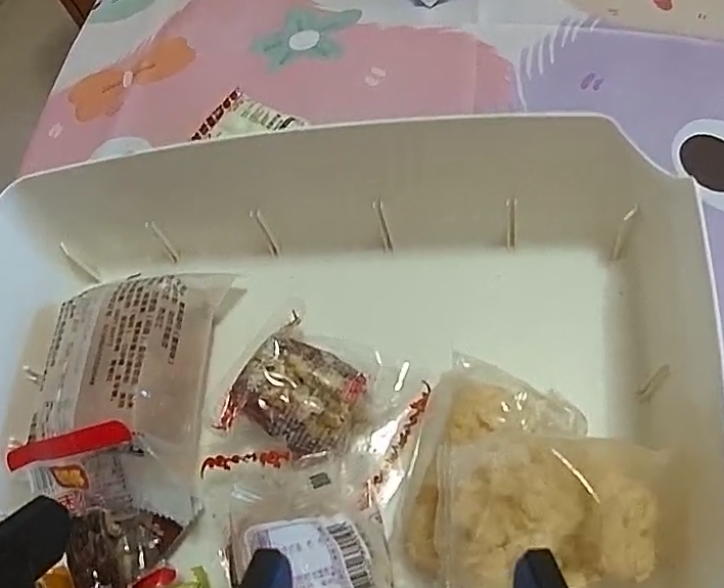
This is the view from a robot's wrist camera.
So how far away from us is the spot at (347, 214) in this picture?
Approximately 290 millimetres.
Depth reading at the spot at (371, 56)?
384 millimetres or so.
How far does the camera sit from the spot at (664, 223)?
About 223 millimetres.
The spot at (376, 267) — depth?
306 millimetres or so.
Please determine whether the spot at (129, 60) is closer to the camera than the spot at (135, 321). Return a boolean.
false
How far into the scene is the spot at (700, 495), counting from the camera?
Roughly 170 millimetres from the viewpoint.
